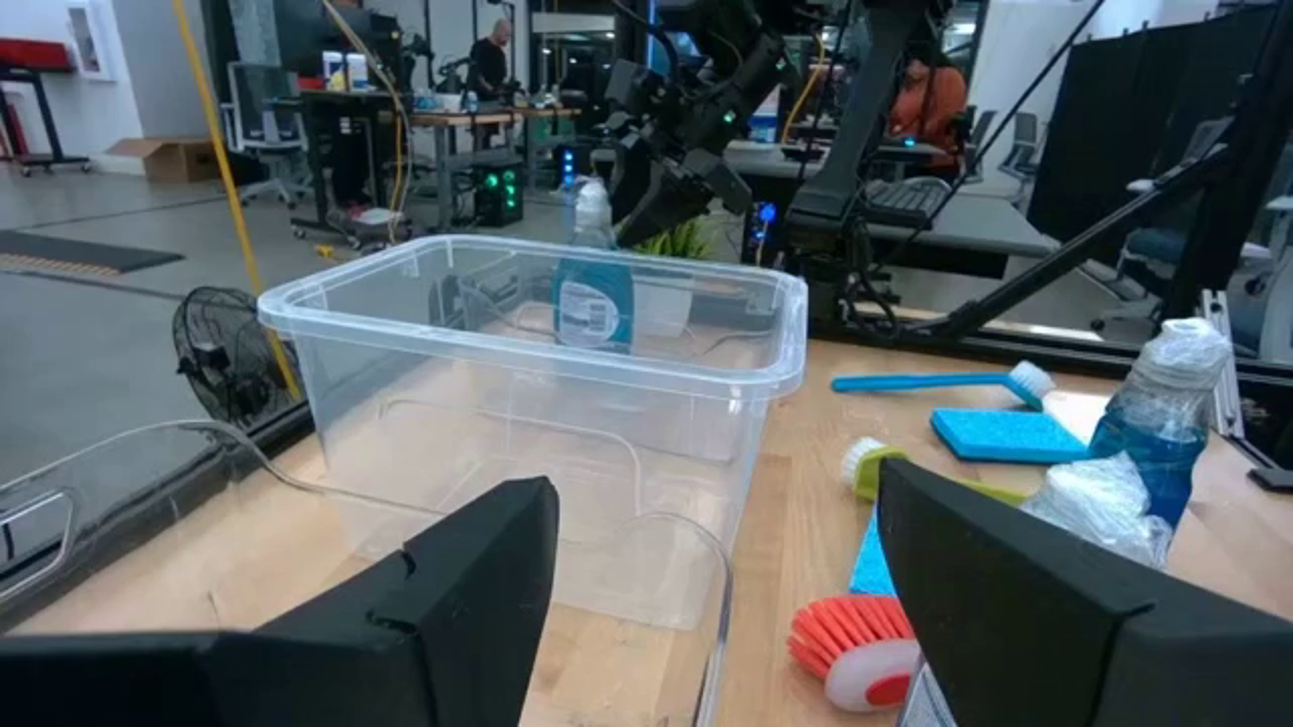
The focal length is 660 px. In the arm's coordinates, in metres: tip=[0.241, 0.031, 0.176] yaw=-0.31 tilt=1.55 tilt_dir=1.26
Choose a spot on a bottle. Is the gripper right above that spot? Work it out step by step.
Bottle: pixel (1152, 427)
Where the gripper would land: below the image
Gap right in the image ≈ 0.229 m
Gap up in the image ≈ 0.181 m
Image right, in the arm's axes = (cos(yaw), sin(yaw)) = (cos(-0.31), sin(-0.31)) = (0.952, -0.305)
Image up, in the arm's axes = (-sin(yaw), cos(yaw)) = (0.305, 0.952)
Move = gap right × image right + gap up × image up = 0.229 × (0.952, -0.305) + 0.181 × (0.305, 0.952) = (0.273, 0.102) m
New position = tip + move = (0.241, 0.031) + (0.273, 0.102) = (0.514, 0.133) m
Length of the move = √(0.273² + 0.102²) = 0.291 m
Lined up (within 0.02 m)? 0.291 ≥ 0.02, so no
